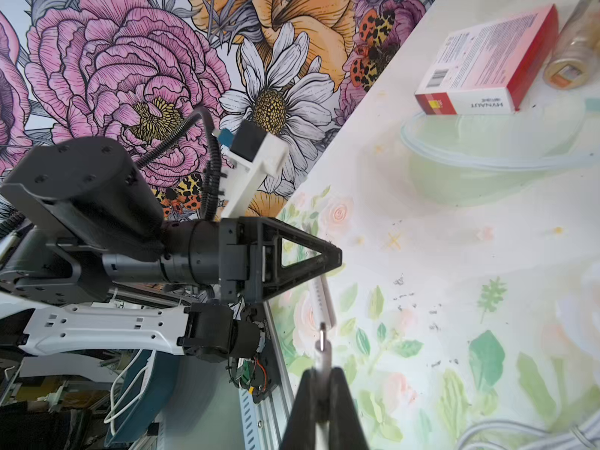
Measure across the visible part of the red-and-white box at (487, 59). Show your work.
Real span ≈ 12.7 cm
Edge pixels: (478, 25), (503, 113)
Apparent span = sqrt((503 - 478)^2 + (113 - 25)^2) = 91 px
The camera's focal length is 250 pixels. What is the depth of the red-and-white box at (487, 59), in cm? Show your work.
Depth = focal length * real span / apparent span = 250 * 12.7 / 91 = 34.9 cm
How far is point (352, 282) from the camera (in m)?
0.403
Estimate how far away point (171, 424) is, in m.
0.616
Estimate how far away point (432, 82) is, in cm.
37.3
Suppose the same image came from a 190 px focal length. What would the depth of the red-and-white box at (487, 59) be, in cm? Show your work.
Depth = focal length * real span / apparent span = 190 * 12.7 / 91 = 26.5 cm
